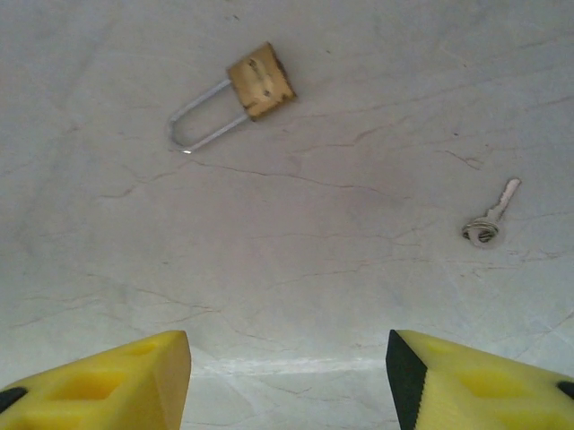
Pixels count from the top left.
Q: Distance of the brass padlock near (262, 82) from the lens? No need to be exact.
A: I'd say 17 cm.
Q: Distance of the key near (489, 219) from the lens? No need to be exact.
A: I'd say 16 cm.
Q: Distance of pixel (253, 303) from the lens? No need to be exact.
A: I'd say 19 cm.
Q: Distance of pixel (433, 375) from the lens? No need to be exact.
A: I'd say 7 cm.
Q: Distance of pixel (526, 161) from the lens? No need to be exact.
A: I'd say 15 cm.
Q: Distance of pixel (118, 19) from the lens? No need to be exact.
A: I'd say 20 cm.
